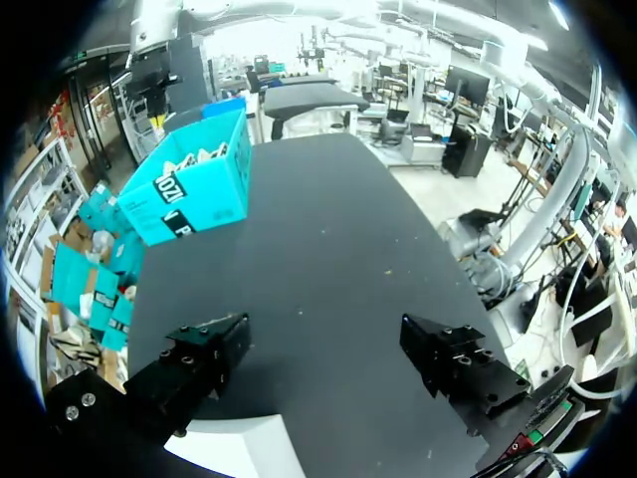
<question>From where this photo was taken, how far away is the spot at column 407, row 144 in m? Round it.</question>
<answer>I'd say 1.8 meters.</answer>
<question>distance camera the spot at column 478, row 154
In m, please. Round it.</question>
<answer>The spot at column 478, row 154 sits about 1.7 meters away.</answer>
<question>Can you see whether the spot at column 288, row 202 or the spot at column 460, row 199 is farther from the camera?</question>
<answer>The spot at column 460, row 199, it's more distant.</answer>
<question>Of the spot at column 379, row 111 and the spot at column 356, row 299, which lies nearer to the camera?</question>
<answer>The spot at column 356, row 299, it seems.</answer>
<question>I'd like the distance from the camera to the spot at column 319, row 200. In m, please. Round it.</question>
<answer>That's 0.5 meters.</answer>
